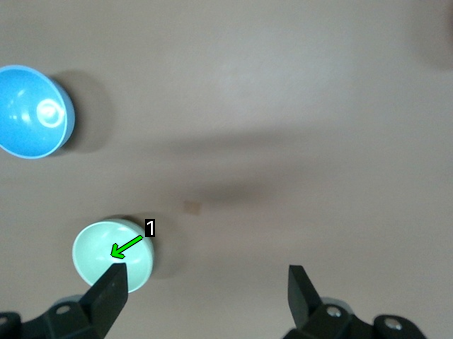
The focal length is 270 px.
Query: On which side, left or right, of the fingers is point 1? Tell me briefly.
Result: Point 1? left.
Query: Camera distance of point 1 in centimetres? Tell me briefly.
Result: Roughly 49.5 centimetres.
